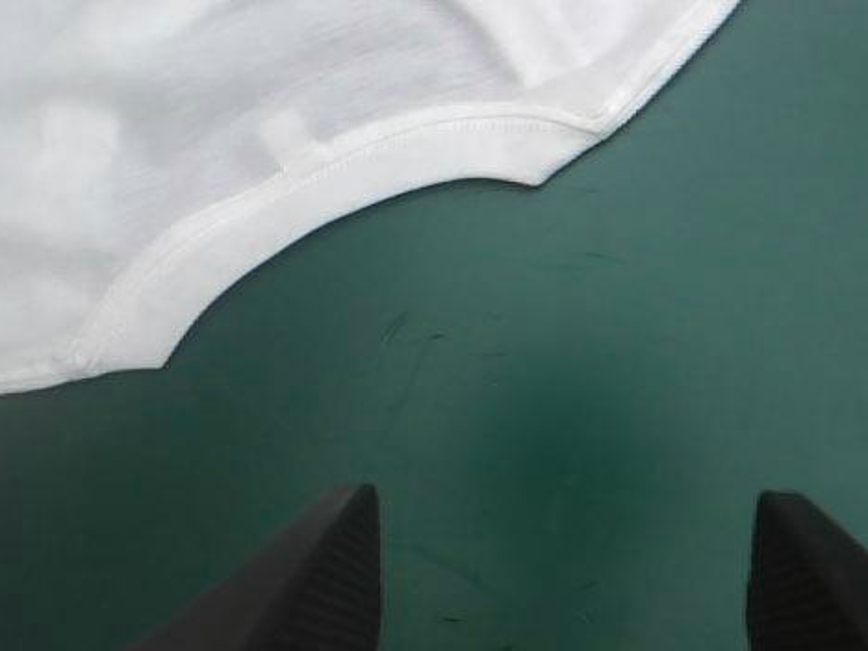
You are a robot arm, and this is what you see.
<question>What side-to-side motion aligns the claw with the t-shirt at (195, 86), in mm?</question>
<answer>left by 117 mm</answer>
<question>Would moving the gripper 100 mm in its pointing direction leave it still before the t-shirt? (yes/no)</question>
<answer>yes</answer>
